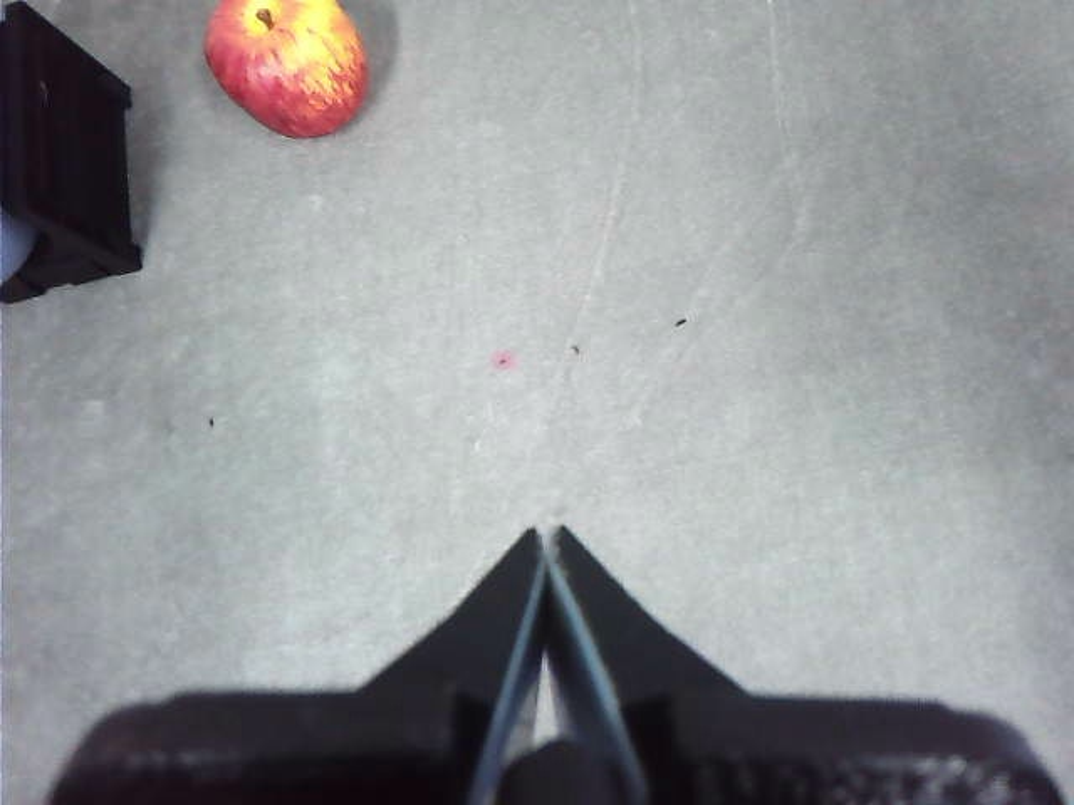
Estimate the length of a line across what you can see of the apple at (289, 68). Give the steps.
Real span: about 7.4 cm
Opposite edges: (210, 68), (366, 68)
Span in the image = 366 - 210 = 156 px
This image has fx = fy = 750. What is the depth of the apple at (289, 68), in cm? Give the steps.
Depth = focal length * real span / span in the image = 750 * 7.4 / 156 = 35.6 cm
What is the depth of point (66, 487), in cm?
40.3
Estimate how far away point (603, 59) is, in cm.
39.8
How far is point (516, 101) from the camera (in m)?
0.40
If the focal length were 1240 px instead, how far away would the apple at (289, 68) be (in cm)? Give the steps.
Depth = focal length * real span / span in the image = 1240 * 7.4 / 156 = 58.8 cm
